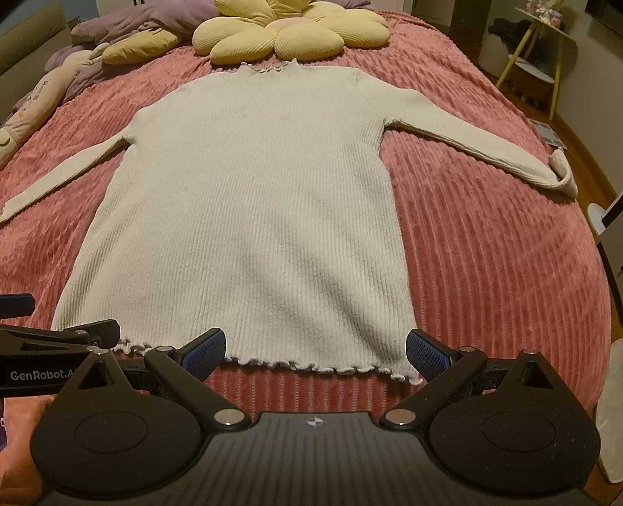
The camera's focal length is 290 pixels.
Input: Is it the point at (x=345, y=461) or the point at (x=252, y=297) that's closer to the camera?
Output: The point at (x=345, y=461).
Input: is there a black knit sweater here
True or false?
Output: False.
Input: Give a pixel on the pink ribbed bedspread, and its distance along the optical axis in cm. Write absent for anything that's not in the picture.
Output: (x=498, y=264), 25.9 cm
Input: At which pixel can you see the cream ribbed long-sleeved sweater, and how far away, in cm? Write absent for anything that's not in the picture.
Output: (x=256, y=202), 30.2 cm
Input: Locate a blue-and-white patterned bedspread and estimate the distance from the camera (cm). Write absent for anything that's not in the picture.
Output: absent
Input: Find the yellow flower cushion. Give the pixel, then the depth in cm. Write absent for anything that's not in the picture.
Output: (x=288, y=35), 50.4 cm
